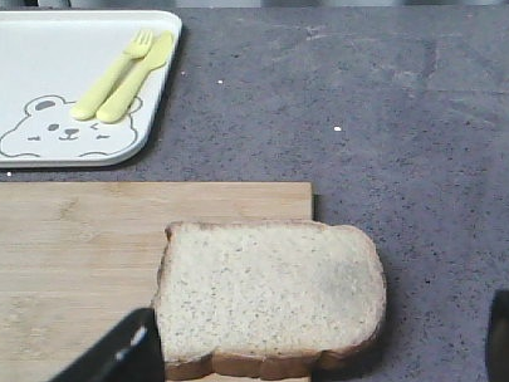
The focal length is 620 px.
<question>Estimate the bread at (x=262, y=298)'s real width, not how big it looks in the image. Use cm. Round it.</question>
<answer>About 13 centimetres, judging by the image.</answer>
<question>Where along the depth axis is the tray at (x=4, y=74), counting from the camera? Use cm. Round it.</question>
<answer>Estimated at 61 centimetres.</answer>
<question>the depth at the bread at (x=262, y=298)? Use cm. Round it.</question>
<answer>Roughly 36 centimetres.</answer>
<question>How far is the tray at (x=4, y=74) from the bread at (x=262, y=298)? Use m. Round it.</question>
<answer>Somewhere around 0.40 metres.</answer>
